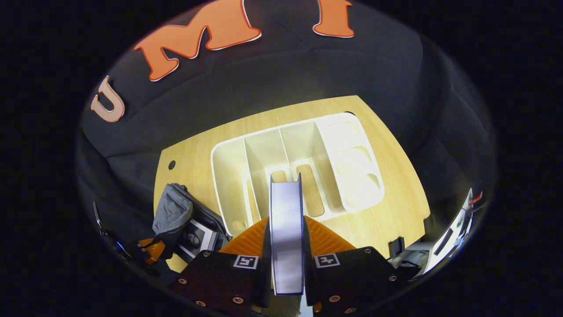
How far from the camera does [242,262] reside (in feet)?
0.198

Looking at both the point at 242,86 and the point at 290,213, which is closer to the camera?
the point at 290,213

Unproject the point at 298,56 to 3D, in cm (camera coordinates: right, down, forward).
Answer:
(5.4, -39.0, 33.8)

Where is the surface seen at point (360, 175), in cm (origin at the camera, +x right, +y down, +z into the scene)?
(15.7, 2.9, 25.4)

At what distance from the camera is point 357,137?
0.268 metres

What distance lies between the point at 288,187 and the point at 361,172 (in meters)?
0.189

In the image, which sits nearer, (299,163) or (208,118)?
(299,163)

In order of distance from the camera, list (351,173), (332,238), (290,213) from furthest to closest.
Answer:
(351,173)
(290,213)
(332,238)

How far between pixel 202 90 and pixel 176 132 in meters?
0.304

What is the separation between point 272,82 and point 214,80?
205mm

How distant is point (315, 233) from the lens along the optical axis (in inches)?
4.16

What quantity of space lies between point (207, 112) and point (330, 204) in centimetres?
57.6

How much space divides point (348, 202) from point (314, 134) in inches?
7.25

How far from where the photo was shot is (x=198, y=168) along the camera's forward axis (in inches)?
20.40

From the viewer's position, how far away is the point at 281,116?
556 millimetres

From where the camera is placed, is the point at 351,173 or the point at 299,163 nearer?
the point at 351,173

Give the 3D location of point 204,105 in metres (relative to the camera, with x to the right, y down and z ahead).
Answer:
(-0.298, -0.247, 0.447)

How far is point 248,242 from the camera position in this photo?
0.092 metres

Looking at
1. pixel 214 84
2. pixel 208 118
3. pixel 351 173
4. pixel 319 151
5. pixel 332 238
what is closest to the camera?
pixel 332 238

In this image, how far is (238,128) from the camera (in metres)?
0.569

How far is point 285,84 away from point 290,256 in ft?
1.811

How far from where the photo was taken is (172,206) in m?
0.378

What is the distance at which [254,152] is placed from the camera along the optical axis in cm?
35.3
